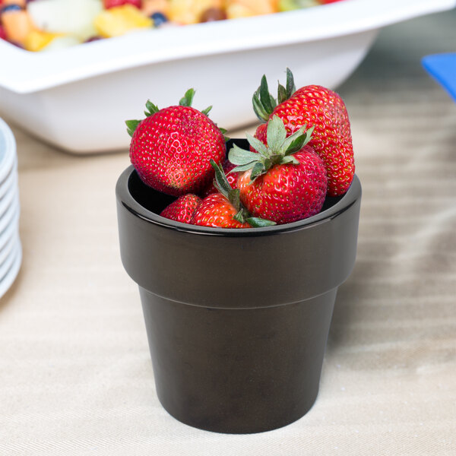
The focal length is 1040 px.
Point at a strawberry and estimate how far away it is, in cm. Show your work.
Position in the image: (317, 117)
Endpoints: (264, 76), (353, 173)
Size in pixels = √((353 - 264)² + (173 - 76)²) = 132 px
Actual size ≈ 5.7 cm
Depth = focal length × actual size / size in pixels = 1040 × 5.7 / 132 = 44.9 cm
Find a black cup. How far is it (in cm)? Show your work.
Position in the image: (237, 306)
Endpoints: (132, 167), (287, 422)
Size in pixels = √((287 - 132)² + (422 - 167)²) = 298 px
Actual size ≈ 12.8 cm
Depth = focal length × actual size / size in pixels = 1040 × 12.8 / 298 = 44.7 cm
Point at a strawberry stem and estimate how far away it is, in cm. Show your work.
Position in the image: (270, 150)
Endpoints: (232, 169), (312, 129)
Size in pixels = √((312 - 232)² + (169 - 129)²) = 89 px
Actual size ≈ 3.7 cm
Depth = focal length × actual size / size in pixels = 1040 × 3.7 / 89 = 43.2 cm
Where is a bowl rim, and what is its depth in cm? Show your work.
Position in the image: (213, 231)
Endpoints: (118, 201), (348, 208)
Size in pixels = √((348 - 118)² + (208 - 201)²) = 230 px
Actual size ≈ 9.5 cm
Depth = focal length × actual size / size in pixels = 1040 × 9.5 / 230 = 43.0 cm
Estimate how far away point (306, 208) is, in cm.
43.1
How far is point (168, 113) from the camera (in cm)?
45.0
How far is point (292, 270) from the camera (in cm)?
43.0
